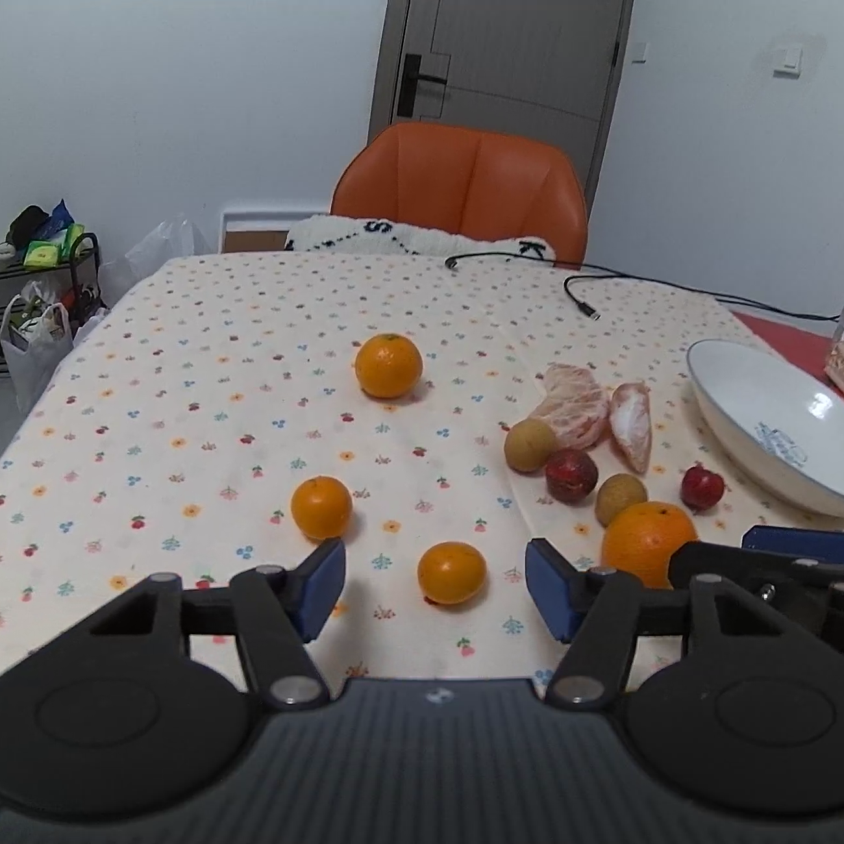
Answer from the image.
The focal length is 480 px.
If the robot kept only the left half of the image, would the part of the rack at (84, 247) still be visible? Answer in JSON. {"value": "yes"}
Should the camera swing right or left to bring the white plate at (780, 423) toward the centre of the view? Answer in JSON. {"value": "right"}
